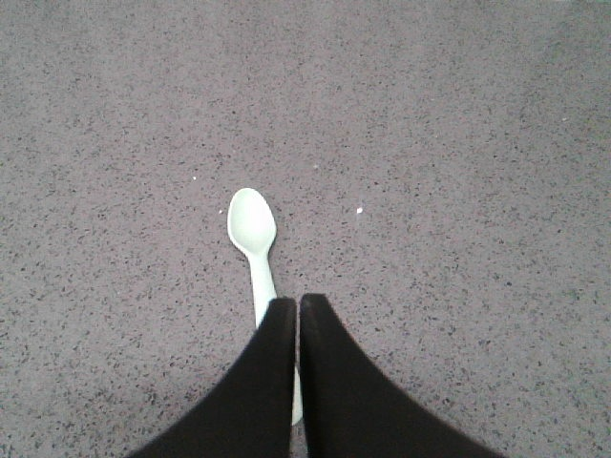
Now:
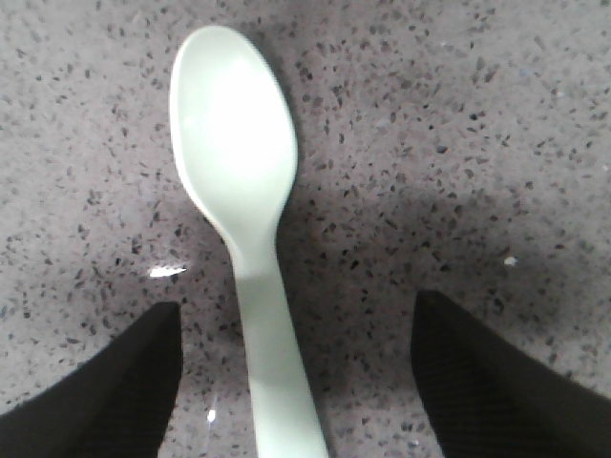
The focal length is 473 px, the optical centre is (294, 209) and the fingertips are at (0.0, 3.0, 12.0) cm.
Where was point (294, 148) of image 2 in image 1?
[275, 229]
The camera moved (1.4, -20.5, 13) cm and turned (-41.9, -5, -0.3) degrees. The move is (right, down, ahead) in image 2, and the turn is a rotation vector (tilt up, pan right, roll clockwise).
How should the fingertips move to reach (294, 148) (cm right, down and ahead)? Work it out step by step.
In image 1: (275, 229)
Lens distortion: small
Without the rotation = (275, 229) rotated by (41.9, 5, 0.3) degrees = (320, -181)
Parallax in y = -181 - 148 = -329 px
Pixels from centre = -181 - 209 = -390 px
Depth = (focal length * move down - pixels from centre * move ahead) / parallax = (473 * (-20.5) - (-390) * 13) / (-329) = (-9696.5 - (-5070)) / (-329) = -4626.5 / (-329) = 14.1 cm
Right of the camera = (x - centre x) * depth / focal length = (294 - 294) * 14.1 / 473 = 0.0 cm
Down from the camera = (y - centre y) * depth / focal length = (148 - 209) * 14.1 / 473 = -1.8 cm
Offset = (right, down, depth) - fingertips = (0.0, -1.8, 14.1) - (0.0, 3.0, 12.0) = (0.0, -4.8, 2.1) cm
Between the fingers? no
